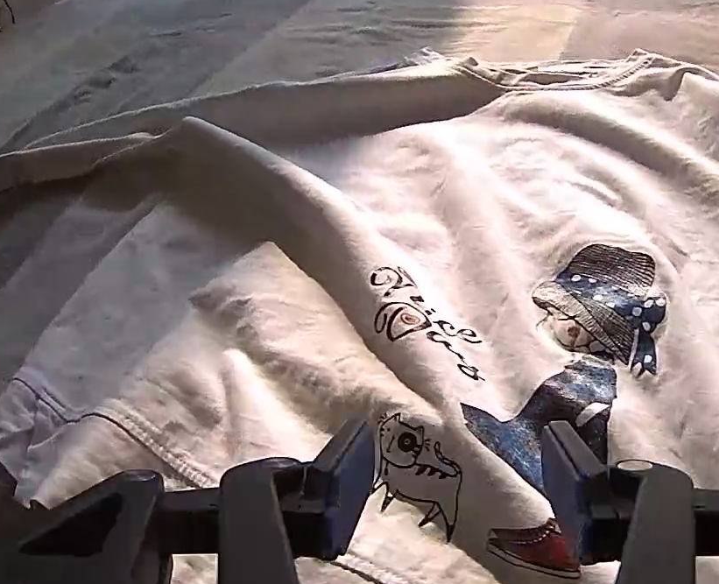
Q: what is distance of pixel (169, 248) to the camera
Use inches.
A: 17.1 in
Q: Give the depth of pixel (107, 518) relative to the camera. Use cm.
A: 8.3 cm
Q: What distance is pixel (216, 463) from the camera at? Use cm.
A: 29.6 cm
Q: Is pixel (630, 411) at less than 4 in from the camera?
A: No
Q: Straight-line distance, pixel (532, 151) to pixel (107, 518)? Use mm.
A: 396 mm
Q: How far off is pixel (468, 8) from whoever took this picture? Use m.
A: 0.662 m
